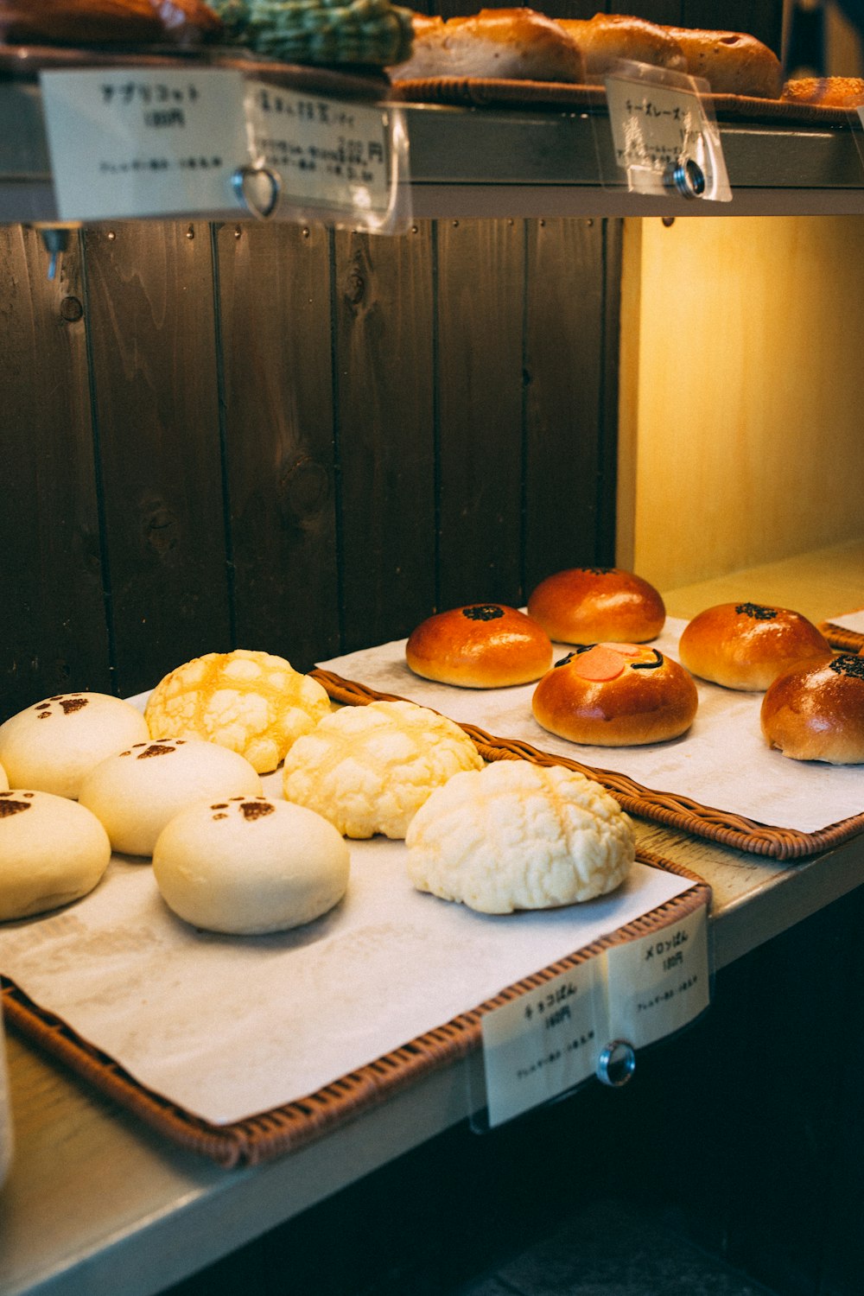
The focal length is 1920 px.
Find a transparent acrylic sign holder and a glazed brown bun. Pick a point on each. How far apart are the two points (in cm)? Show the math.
Transparent acrylic sign holder: at (659, 136), depth ≈ 91.7 cm
Glazed brown bun: at (492, 47), depth ≈ 87.5 cm
Offset across the image ≈ 8.6 cm
Depth offset = 91.7 − 87.5 = 4.2 cm
Straight-line distance = √(offset across the image² + depth offset²) = √(8.6² + 4.2²) = 9.6 cm
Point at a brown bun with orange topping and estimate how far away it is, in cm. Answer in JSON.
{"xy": [615, 696], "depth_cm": 115.2}
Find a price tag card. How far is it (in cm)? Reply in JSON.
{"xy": [144, 139], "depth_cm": 72.8}
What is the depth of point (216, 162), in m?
0.748
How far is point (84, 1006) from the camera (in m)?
0.871
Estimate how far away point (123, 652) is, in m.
1.225
